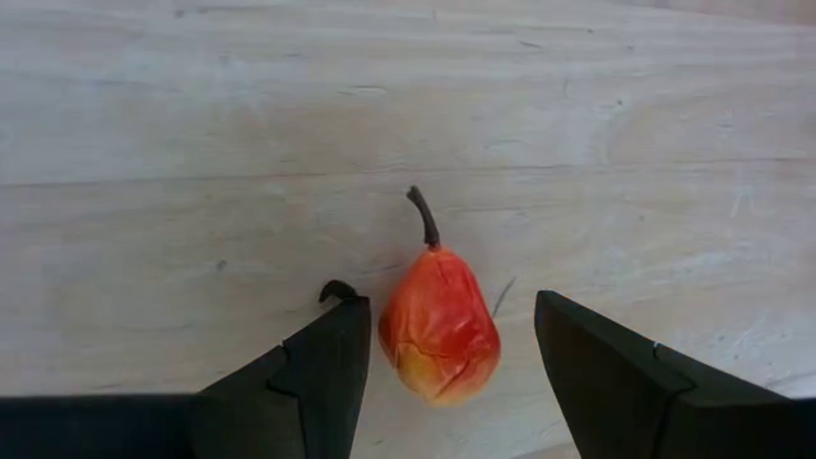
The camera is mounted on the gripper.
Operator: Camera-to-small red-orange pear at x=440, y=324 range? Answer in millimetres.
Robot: 93 millimeters
